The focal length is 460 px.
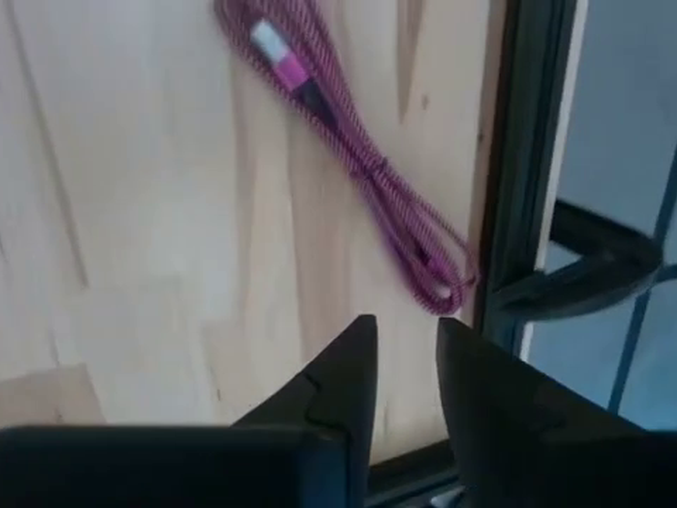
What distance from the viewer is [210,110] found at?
0.17m

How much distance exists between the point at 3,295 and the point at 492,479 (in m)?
0.17

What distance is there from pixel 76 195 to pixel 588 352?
1968mm

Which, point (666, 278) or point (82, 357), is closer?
point (82, 357)

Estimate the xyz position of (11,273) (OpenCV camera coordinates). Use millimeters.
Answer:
(-115, 7, 167)

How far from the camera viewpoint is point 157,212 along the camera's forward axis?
0.576ft

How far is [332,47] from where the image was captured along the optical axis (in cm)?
17.0

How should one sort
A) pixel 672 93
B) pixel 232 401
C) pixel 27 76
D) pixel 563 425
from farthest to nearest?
pixel 672 93 → pixel 232 401 → pixel 27 76 → pixel 563 425

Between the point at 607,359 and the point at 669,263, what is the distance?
451mm

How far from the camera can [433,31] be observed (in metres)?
0.18

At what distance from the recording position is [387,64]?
18.2 centimetres

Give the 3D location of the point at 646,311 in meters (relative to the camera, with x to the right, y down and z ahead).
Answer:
(1.253, 0.232, 1.785)

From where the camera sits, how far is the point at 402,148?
0.20 metres

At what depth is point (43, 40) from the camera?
14.5 cm

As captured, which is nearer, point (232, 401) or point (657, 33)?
point (232, 401)

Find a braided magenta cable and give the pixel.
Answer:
[363,168]

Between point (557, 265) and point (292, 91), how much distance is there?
0.16 meters

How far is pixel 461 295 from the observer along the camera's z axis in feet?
0.73
